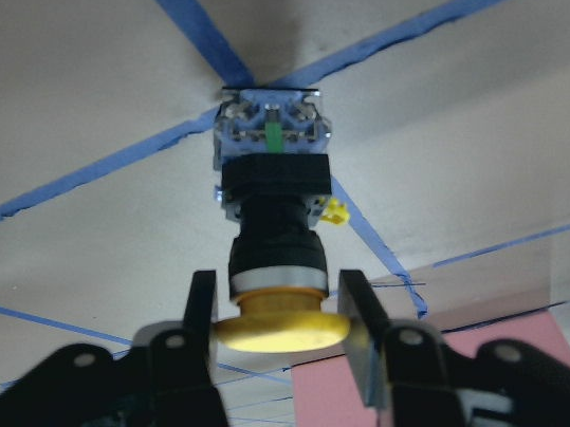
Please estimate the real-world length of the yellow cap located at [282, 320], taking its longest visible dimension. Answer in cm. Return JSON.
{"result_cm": 3.3}
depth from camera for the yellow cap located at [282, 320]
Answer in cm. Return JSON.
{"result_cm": 12.8}
